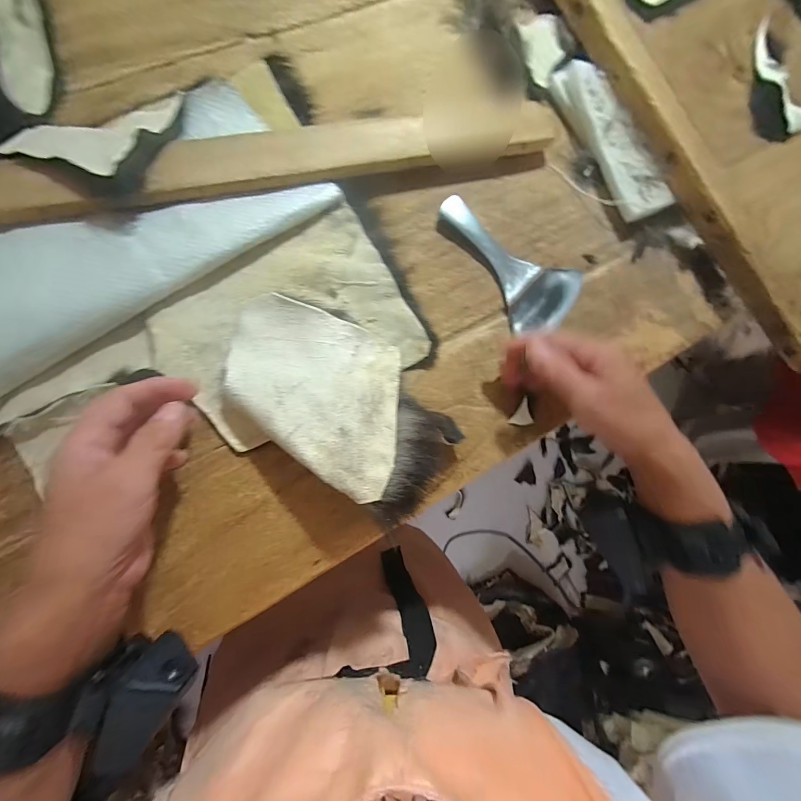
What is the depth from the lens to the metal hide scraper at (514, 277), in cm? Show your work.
Edge pixels: (436, 221), (573, 307)
Real size parallel to the image plane: about 14.1 cm
Apparent size = sqrt((573 - 436)^2 + (307 - 221)^2) = 162 px
Focal length: about 370 px
Distance = focal length * real size / apparent size = 370 * 14.1 / 162 = 32.2 cm
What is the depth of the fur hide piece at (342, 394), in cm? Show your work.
Edge pixels: (235, 329), (442, 470)
Real size parallel to the image plane: about 18.1 cm
Apparent size = sqrt((442 - 235)^2 + (470 - 329)^2) = 250 px
Distance = focal length * real size / apparent size = 370 * 18.1 / 250 = 26.8 cm
